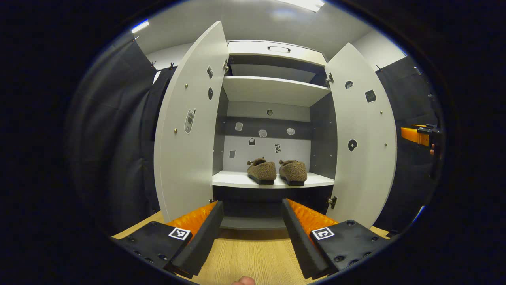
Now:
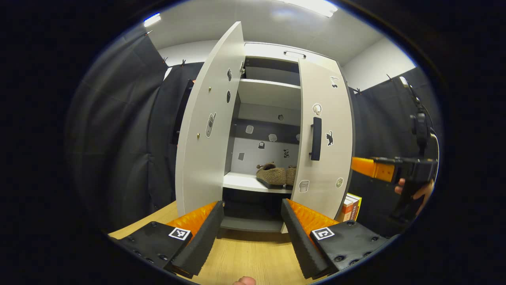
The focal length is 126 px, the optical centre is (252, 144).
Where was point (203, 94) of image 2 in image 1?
[179, 91]
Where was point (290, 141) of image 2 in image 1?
[281, 136]
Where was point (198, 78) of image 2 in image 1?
[173, 76]
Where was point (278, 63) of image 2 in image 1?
[262, 59]
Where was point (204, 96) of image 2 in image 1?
[181, 93]
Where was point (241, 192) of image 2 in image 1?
[234, 190]
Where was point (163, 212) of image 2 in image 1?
[161, 216]
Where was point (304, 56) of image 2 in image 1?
[288, 50]
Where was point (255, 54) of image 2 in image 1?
[239, 51]
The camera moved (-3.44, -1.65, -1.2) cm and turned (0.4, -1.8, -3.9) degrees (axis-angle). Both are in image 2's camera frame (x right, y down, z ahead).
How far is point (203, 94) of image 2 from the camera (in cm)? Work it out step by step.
Same point in image 1: (179, 91)
Lens distortion: too large to triangulate
Depth ≈ 21.7 cm
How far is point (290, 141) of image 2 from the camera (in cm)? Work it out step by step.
Same point in image 1: (281, 136)
Lens distortion: small
Corrected for the turn = (281, 136) rotated by (-0.4, 1.8, 3.9) degrees = (286, 139)
Parallax in x = 286 - 290 = -4 px, too small to triangulate
Depth ≈ 80.3 cm
